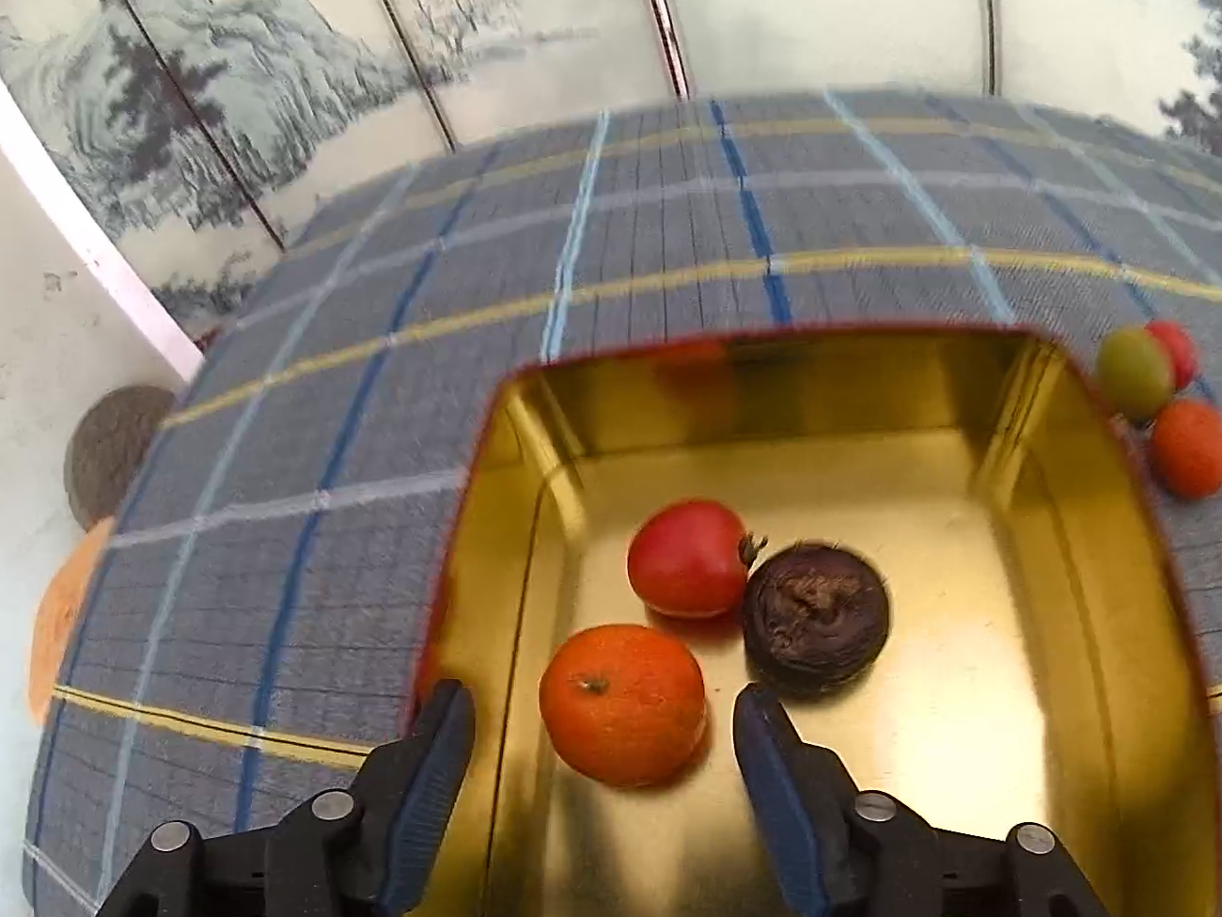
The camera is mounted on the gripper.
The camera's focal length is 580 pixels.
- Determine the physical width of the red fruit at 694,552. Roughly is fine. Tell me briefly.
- Looks like 3 cm.
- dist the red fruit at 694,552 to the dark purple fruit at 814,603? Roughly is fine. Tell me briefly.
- Roughly 3 cm.
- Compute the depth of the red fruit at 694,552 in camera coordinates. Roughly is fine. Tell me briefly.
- It's 15 cm away.
